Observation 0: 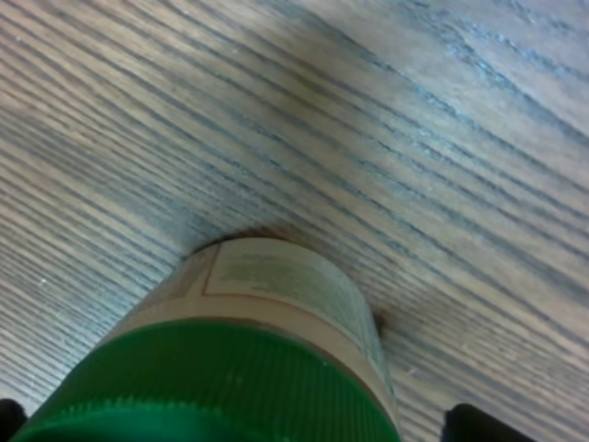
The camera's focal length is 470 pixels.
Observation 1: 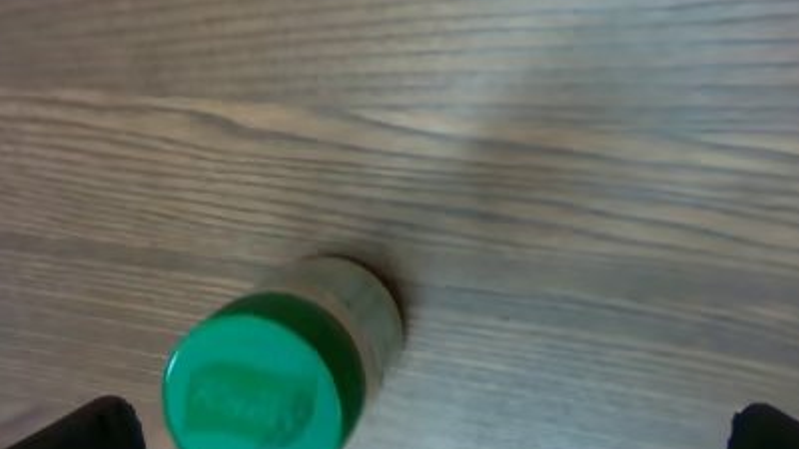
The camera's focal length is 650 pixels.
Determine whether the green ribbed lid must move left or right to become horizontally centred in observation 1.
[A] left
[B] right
B
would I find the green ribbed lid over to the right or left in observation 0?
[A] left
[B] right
A
